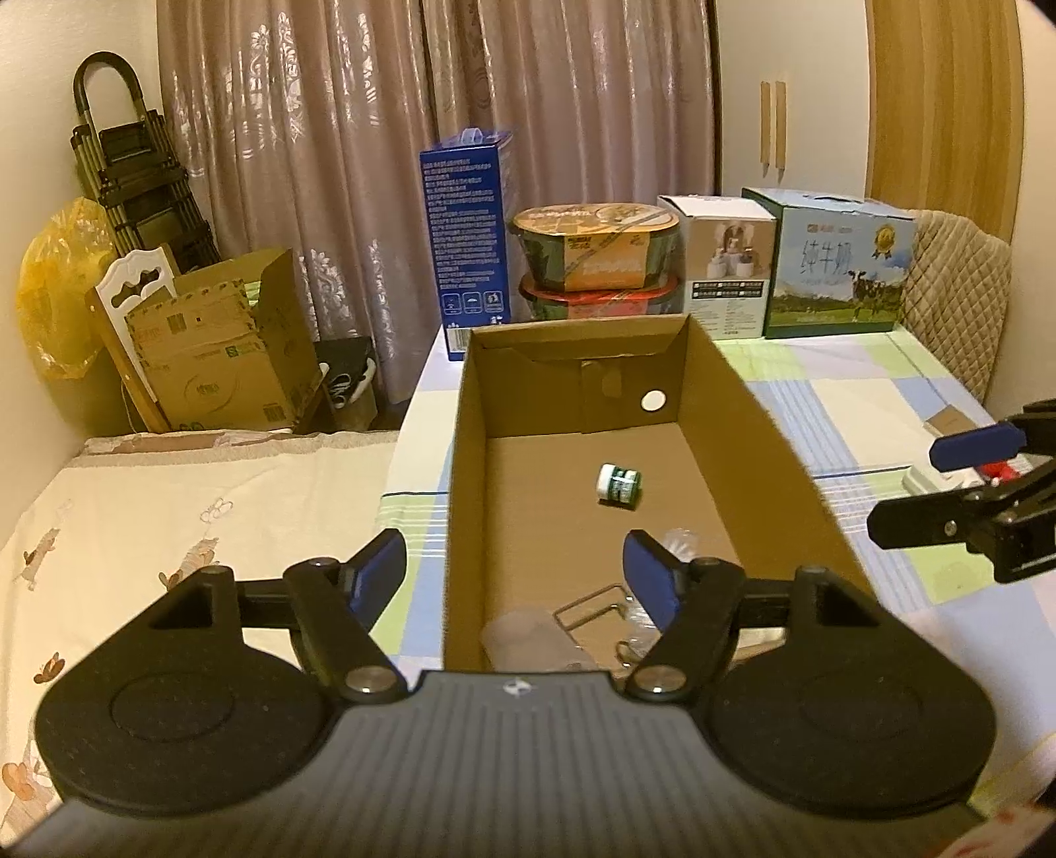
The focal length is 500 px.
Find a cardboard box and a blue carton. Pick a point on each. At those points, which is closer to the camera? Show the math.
Cardboard box: pixel (225, 362), depth ≈ 100.2 cm
Blue carton: pixel (467, 174), depth ≈ 50.1 cm
Compare the depths: 50.1 < 100.2
Answer: blue carton
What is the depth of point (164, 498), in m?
0.88
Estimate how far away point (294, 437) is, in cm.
102.6
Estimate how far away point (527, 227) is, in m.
0.55
